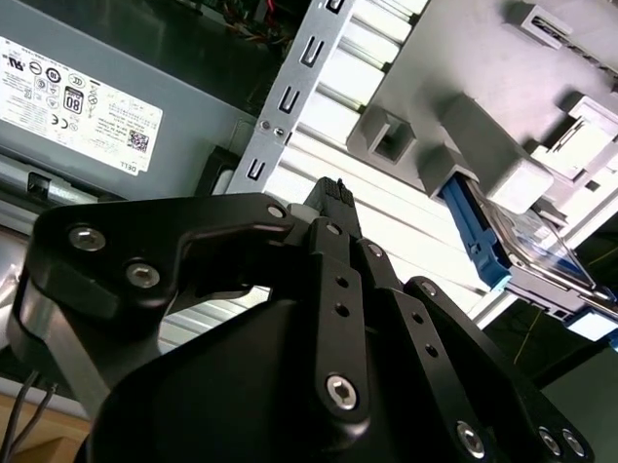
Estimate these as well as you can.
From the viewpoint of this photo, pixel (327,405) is 6 centimeters away.
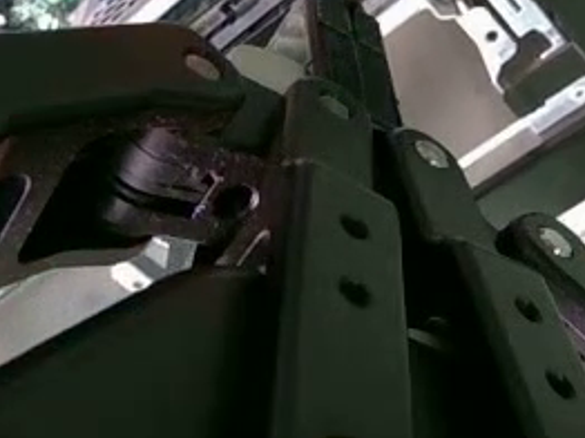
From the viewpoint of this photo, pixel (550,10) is 19 centimeters away.
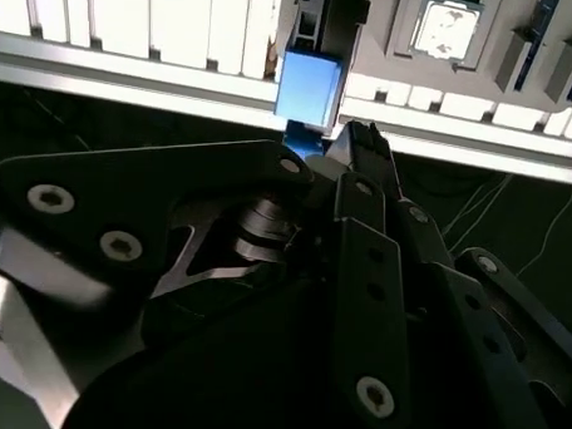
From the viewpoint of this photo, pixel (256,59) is 34 centimeters away.
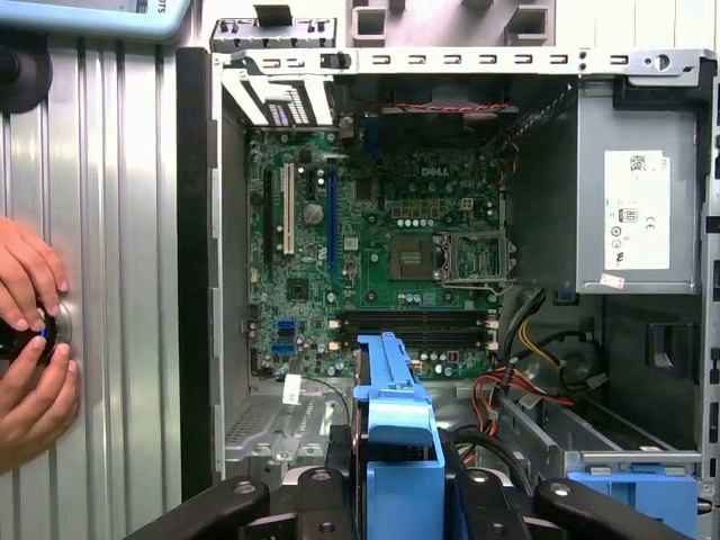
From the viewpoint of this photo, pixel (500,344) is 43 centimeters away.
